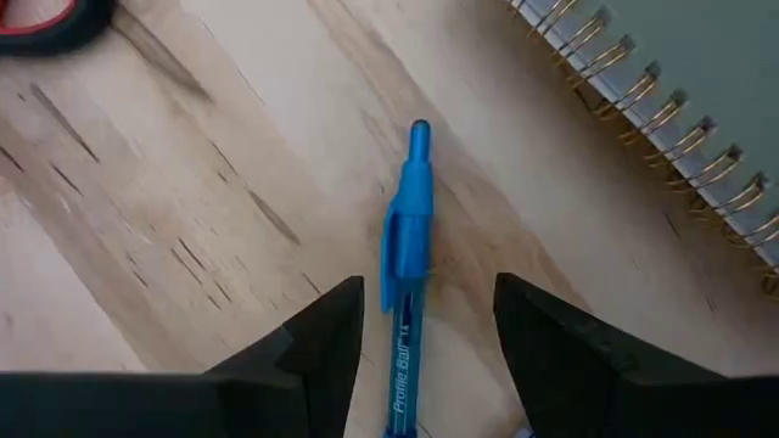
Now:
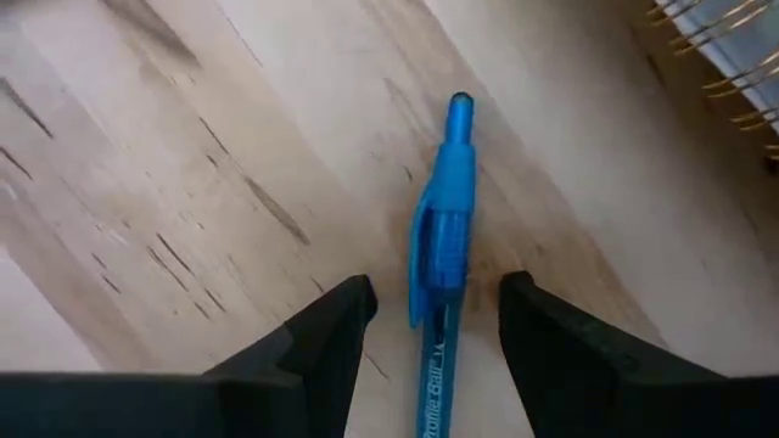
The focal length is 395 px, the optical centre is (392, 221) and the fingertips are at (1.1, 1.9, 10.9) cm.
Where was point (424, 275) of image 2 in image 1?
[393, 267]
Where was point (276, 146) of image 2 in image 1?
[274, 166]
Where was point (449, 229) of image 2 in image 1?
[412, 230]
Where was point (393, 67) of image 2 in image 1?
[368, 101]
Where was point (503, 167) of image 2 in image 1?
[459, 180]
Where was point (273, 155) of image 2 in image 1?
[271, 173]
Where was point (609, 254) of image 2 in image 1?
[550, 251]
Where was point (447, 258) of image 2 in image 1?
[411, 253]
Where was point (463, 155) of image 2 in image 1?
[422, 170]
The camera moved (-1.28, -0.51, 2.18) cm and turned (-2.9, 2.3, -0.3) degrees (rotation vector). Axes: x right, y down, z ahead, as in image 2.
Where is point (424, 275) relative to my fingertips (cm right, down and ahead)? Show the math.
Same point in image 1: (393, 267)
Lens distortion: small
Corrected for the turn = (393, 267) rotated by (2.9, -2.3, 0.3) degrees = (377, 247)
Disparity in x = 377 − 424 = -47 px
Pixels from centre = 377 − 392 = -15 px
Depth = (focal length × move right − pixels from centre × move ahead) / disparity = (395 × (-1.28) − (-15) × 2.18) / (-47) = (-505.6 − (-32.7)) / (-47) = -472.9 / (-47) = 10.1 cm
Right of the camera = (x − centre x) × depth / focal length = (424 − 392) × 10.1 / 395 = 0.8 cm
Down from the camera = (y − centre y) × depth / focal length = (275 − 221) × 10.1 / 395 = 1.4 cm
From the fingertips = (right, down, depth) − fingertips = (0.8, 1.4, 10.1) − (1.1, 1.9, 10.9) = (-0.3, -0.5, -0.8) cm
Between the fingers? yes
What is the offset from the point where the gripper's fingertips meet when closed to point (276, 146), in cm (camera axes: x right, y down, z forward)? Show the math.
Same point in image 1: (274, 166)
Lens distortion: small
Corrected for the turn = (274, 166) rotated by (2.9, -2.3, 0.3) degrees = (256, 144)
Disparity in x = 256 − 276 = -20 px
Pixels from centre = 256 − 392 = -136 px
Depth = (focal length × move right − pixels from centre × move ahead) / disparity = (395 × (-1.28) − (-136) × 2.18) / (-20) = (-505.6 − (-296.48)) / (-20) = -209.12 / (-20) = 10.5 cm
Right of the camera = (x − centre x) × depth / focal length = (276 − 392) × 10.5 / 395 = -3.1 cm
Down from the camera = (y − centre y) × depth / focal length = (146 − 221) × 10.5 / 395 = -2.0 cm
From the fingertips = (right, down, depth) − fingertips = (-3.1, -2.0, 10.5) − (1.1, 1.9, 10.9) = (-4.2, -3.9, -0.4) cm
Between the fingers? no
